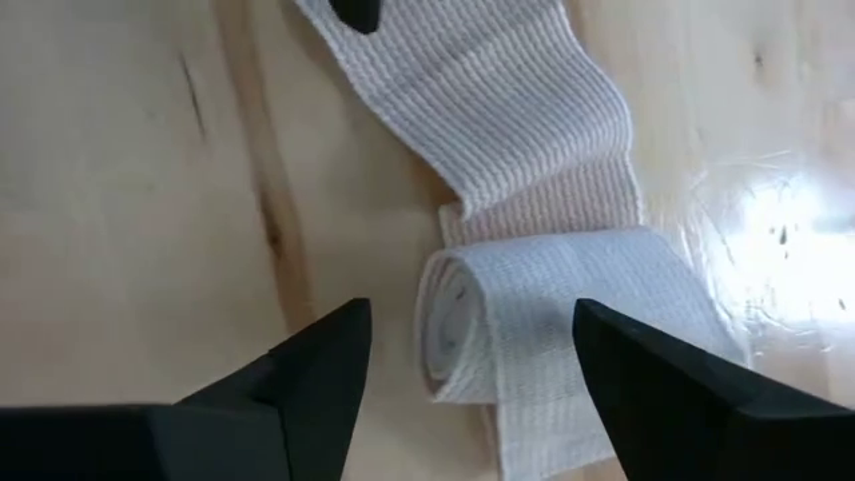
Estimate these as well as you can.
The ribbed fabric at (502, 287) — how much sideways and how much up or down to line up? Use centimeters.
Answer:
right by 0.7cm; up by 0.7cm
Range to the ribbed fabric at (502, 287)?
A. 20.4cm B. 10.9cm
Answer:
B
